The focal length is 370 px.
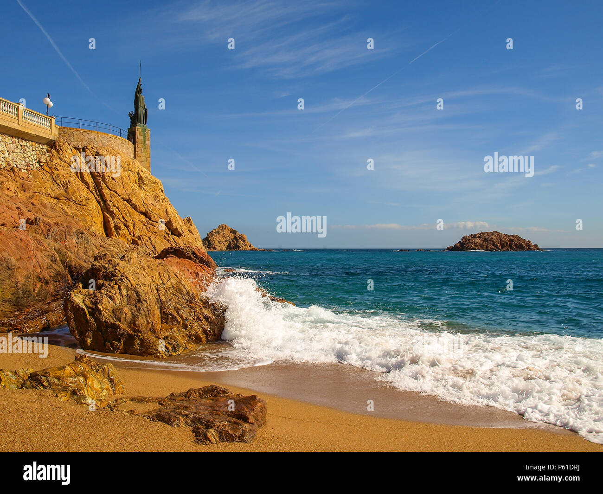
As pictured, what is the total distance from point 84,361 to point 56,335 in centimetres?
471

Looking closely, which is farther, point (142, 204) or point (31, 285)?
point (142, 204)

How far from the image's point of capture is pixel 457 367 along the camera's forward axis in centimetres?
824

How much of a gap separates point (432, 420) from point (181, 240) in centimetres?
2588

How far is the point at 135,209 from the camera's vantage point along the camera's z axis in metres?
26.3

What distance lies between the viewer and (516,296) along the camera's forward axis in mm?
20906

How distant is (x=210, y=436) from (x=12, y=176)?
2127 centimetres

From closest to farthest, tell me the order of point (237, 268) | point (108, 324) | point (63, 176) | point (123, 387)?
1. point (123, 387)
2. point (108, 324)
3. point (63, 176)
4. point (237, 268)

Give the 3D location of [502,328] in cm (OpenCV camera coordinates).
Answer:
(691, 279, 1276)

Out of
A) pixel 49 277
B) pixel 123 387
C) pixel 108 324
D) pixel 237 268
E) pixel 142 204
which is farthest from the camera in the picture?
pixel 237 268

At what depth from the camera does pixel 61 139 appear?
2336 centimetres

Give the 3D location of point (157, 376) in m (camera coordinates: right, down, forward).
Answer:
(-2.91, 2.62, 7.46)

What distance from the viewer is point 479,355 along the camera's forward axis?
356 inches

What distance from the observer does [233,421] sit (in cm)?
484

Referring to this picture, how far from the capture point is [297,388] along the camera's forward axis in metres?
7.38

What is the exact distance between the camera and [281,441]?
4730 millimetres

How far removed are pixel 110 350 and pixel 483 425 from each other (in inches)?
318

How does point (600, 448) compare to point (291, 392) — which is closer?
point (600, 448)

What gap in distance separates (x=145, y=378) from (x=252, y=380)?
6.93 ft

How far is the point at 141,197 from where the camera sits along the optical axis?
88.4 feet

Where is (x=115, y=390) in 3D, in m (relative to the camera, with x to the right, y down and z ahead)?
(-2.97, 2.30, 5.93)

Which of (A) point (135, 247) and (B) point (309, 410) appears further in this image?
(A) point (135, 247)
